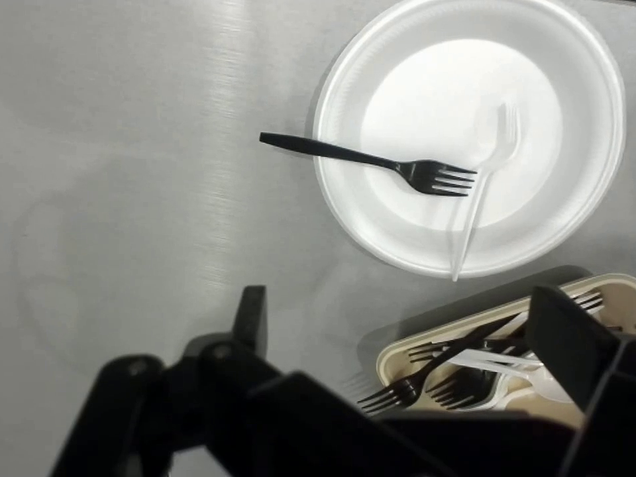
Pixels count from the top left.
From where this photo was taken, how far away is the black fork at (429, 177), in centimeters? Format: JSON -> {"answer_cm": 40.0}
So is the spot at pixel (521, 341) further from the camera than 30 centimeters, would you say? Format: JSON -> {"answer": true}
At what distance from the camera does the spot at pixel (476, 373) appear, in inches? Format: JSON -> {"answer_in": 18.1}
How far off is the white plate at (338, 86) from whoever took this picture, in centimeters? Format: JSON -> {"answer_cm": 37.7}
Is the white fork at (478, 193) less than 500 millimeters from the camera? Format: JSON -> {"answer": true}
